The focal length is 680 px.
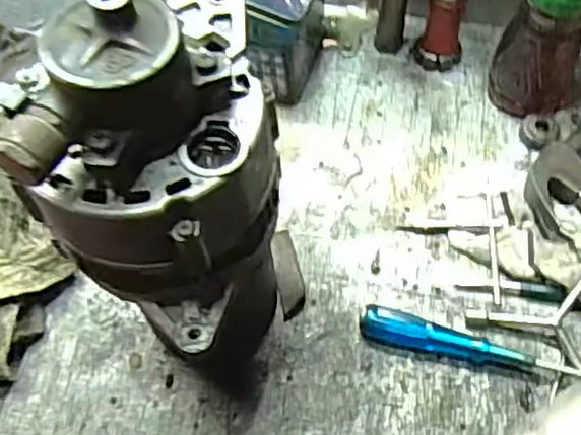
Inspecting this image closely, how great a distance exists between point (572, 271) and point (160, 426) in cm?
35.8

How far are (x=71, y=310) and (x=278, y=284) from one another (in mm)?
177

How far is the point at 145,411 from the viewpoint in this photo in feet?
1.795

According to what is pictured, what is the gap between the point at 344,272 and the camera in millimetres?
599

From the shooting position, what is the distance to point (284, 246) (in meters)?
0.612

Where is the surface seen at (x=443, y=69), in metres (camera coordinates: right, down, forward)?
(0.164, -0.158, 0.713)

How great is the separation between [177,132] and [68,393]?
0.986ft

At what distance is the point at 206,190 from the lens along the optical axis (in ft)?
1.124

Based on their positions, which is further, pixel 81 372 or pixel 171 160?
pixel 81 372

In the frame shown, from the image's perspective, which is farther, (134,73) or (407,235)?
(407,235)

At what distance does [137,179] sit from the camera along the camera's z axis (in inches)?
13.65

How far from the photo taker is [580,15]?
0.583 m

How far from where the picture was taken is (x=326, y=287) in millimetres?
594

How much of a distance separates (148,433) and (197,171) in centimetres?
27.8

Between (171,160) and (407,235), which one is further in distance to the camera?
(407,235)

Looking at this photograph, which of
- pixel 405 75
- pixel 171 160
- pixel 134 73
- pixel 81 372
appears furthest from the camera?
pixel 405 75

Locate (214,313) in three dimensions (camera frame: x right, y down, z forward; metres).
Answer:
(-0.044, 0.058, 0.411)

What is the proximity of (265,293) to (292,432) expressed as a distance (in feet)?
0.383

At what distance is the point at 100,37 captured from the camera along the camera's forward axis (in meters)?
0.320

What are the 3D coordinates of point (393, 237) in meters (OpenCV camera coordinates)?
(0.096, 0.019, 0.616)

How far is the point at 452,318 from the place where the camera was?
22.48 inches

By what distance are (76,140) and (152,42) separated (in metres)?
0.057

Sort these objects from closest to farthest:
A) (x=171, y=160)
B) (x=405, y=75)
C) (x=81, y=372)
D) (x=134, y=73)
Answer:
(x=134, y=73) → (x=171, y=160) → (x=81, y=372) → (x=405, y=75)
